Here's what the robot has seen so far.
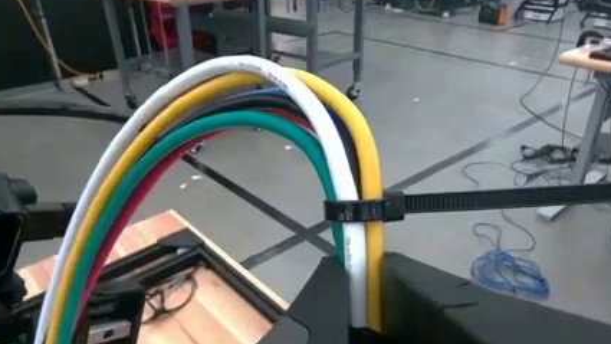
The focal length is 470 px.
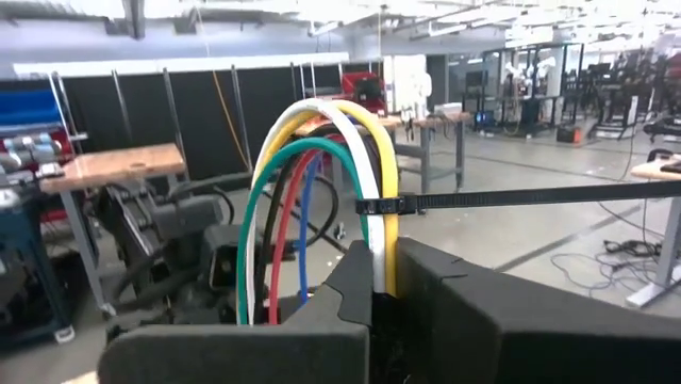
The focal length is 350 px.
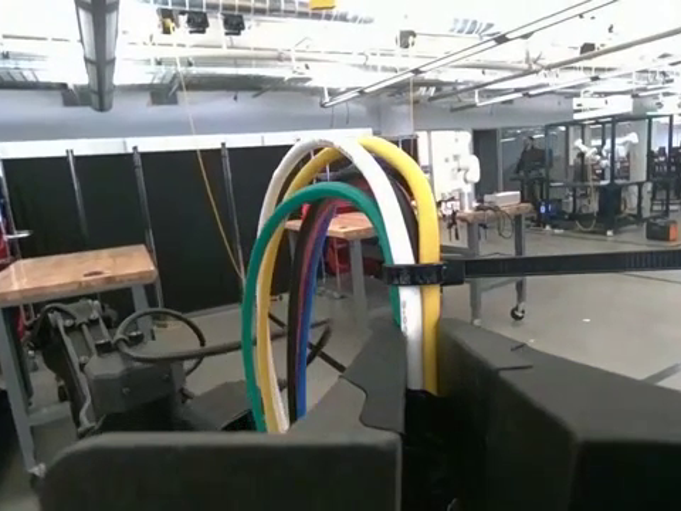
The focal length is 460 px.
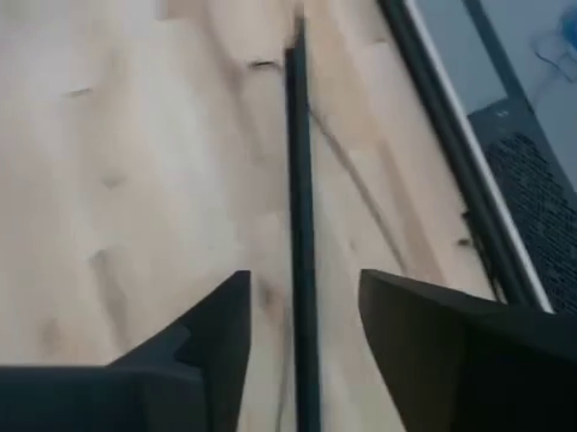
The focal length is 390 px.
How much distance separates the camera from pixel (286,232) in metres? Approximately 0.37 m.
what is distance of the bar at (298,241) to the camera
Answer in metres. Approximately 0.37 m.
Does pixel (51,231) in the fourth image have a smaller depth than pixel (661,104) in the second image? Yes.
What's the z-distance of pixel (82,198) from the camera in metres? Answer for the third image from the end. Approximately 2.22 m.
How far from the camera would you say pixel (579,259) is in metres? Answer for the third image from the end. Approximately 2.54 m.
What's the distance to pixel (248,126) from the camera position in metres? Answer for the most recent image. Approximately 0.38 m.
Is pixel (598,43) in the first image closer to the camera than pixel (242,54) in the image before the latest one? Yes.
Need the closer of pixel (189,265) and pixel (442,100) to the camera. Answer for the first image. Pixel (189,265).
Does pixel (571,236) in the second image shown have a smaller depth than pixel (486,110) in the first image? Yes.
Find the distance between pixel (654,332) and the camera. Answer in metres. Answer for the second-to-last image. Approximately 3.24 m.
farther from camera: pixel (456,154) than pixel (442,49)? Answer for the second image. No.
